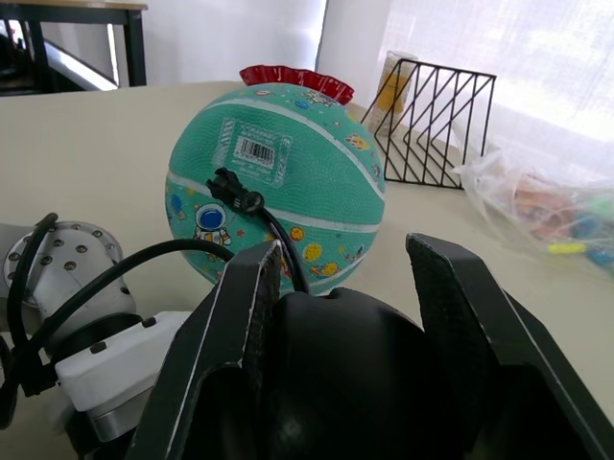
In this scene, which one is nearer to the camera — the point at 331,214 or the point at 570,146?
the point at 331,214

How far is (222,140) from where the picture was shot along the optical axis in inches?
9.19

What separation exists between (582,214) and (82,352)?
57.7 centimetres

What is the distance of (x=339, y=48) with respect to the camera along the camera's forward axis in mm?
992

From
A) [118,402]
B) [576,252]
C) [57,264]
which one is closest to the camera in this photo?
[118,402]

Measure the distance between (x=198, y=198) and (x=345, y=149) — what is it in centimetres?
9.9

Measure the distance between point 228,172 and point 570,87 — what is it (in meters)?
0.716

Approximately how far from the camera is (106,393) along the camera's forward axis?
0.145 m

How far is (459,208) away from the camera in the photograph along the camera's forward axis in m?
0.514

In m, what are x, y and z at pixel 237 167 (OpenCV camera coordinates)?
(-0.042, -0.038, 0.226)

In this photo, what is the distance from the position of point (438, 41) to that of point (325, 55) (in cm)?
33.2

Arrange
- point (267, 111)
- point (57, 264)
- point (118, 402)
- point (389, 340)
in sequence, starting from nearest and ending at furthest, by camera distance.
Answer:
point (389, 340), point (118, 402), point (57, 264), point (267, 111)

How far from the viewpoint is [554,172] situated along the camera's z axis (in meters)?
0.720

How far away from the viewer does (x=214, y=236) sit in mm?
237

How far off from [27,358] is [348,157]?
0.196 m

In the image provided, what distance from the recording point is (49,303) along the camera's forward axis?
0.182 metres

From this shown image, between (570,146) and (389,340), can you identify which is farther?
(570,146)

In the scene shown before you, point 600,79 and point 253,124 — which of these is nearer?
point 253,124

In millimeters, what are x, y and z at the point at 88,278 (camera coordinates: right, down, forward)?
(-114, 25, 195)

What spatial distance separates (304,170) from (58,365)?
6.08 inches

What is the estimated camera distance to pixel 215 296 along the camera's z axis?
0.228 ft

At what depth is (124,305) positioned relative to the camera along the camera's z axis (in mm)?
196

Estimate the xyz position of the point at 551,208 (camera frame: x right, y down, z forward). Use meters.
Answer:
(0.336, -0.030, 0.513)
